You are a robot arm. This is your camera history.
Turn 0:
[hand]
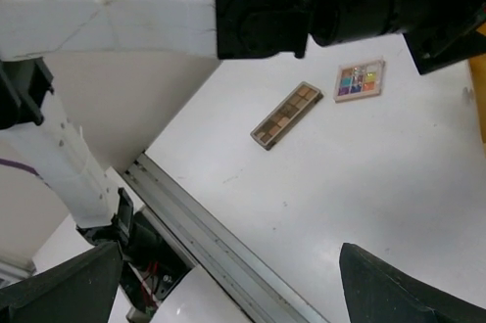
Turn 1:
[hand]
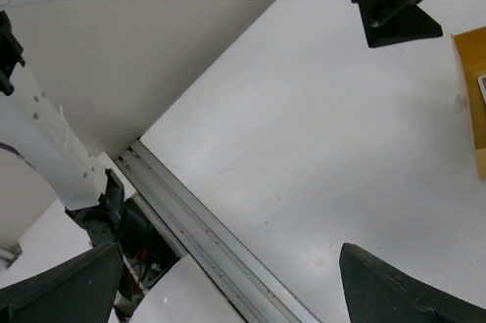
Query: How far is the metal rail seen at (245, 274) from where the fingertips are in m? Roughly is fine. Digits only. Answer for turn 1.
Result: 0.38
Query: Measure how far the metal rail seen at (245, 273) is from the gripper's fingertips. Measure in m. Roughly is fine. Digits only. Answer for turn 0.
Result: 0.40
